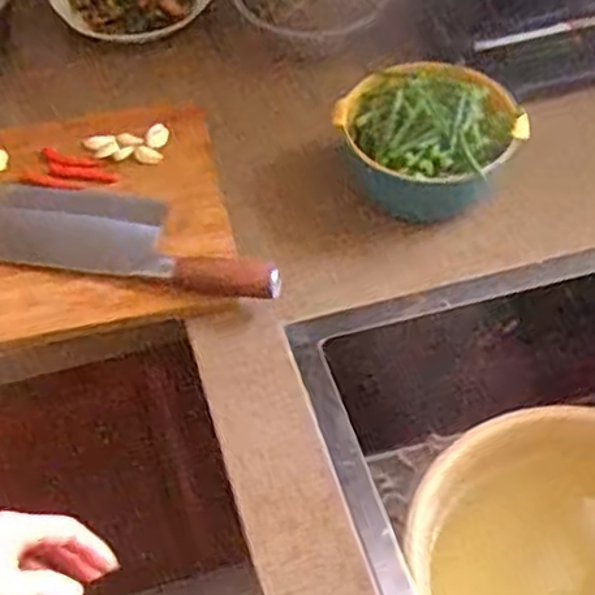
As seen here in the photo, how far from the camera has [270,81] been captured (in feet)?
3.24

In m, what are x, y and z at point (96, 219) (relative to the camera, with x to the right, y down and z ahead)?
(-0.184, -0.071, 0.786)

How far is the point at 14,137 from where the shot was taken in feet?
2.93

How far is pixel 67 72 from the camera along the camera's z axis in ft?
3.24

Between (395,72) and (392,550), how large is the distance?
0.44 m

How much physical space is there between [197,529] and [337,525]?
452 millimetres

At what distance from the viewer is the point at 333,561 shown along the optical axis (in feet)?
1.98

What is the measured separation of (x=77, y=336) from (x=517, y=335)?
1.314 ft

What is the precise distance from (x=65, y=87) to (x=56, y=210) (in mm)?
252

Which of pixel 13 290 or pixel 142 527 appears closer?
pixel 13 290

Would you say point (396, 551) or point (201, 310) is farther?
point (201, 310)

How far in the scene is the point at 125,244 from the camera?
29.93 inches

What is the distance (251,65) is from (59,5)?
232mm

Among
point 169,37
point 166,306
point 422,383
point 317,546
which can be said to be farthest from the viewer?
point 169,37

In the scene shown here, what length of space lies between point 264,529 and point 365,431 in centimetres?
25.6

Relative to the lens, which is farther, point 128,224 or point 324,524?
point 128,224

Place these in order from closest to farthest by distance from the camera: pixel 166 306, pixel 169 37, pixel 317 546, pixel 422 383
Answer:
pixel 317 546 → pixel 166 306 → pixel 422 383 → pixel 169 37

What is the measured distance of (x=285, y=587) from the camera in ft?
1.95

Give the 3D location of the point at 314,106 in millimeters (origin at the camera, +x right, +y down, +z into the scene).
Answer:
(19, -214, 980)

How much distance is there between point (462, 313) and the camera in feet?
2.48

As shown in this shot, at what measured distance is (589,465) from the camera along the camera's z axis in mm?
782

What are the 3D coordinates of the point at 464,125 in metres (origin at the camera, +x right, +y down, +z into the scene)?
(0.144, -0.148, 0.757)

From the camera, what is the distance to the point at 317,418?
0.68 meters
